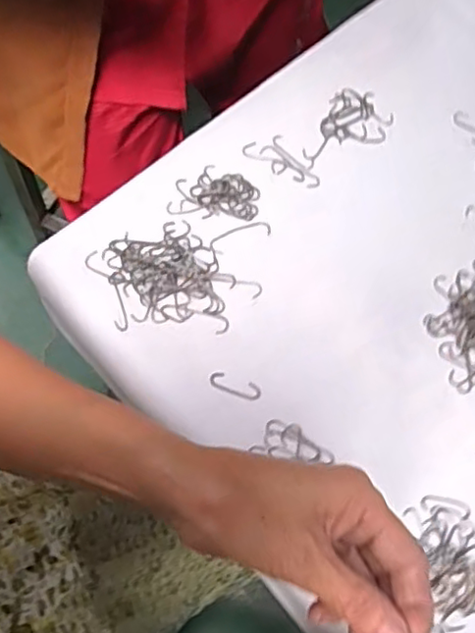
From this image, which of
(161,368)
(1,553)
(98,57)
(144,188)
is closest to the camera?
(1,553)

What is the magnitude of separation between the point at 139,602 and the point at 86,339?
9.68 inches

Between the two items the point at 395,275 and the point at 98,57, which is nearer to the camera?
the point at 395,275

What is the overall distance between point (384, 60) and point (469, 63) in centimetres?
7.3

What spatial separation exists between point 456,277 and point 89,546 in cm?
35.8

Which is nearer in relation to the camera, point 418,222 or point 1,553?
point 1,553

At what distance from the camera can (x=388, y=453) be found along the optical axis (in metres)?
0.440

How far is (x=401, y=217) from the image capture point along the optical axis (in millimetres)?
508

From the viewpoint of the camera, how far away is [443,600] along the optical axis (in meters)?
0.400

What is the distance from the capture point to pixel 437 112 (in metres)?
0.547

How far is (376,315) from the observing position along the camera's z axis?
47.6 cm

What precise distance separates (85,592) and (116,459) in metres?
0.213

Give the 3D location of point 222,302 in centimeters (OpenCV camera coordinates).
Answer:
(-1.2, -0.7, 47.5)

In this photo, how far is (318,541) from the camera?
0.814 ft

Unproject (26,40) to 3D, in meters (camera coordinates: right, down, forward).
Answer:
(-0.205, -0.260, 0.636)

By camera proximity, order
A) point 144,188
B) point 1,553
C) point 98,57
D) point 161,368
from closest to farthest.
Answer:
point 1,553
point 161,368
point 144,188
point 98,57

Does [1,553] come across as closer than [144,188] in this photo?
Yes

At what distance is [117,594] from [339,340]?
0.272m

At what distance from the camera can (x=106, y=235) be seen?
488mm

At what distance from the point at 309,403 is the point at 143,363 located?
0.413 ft

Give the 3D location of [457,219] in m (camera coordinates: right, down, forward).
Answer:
(0.174, -0.073, 0.510)

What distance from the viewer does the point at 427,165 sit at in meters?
0.529

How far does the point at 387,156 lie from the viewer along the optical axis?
531 mm
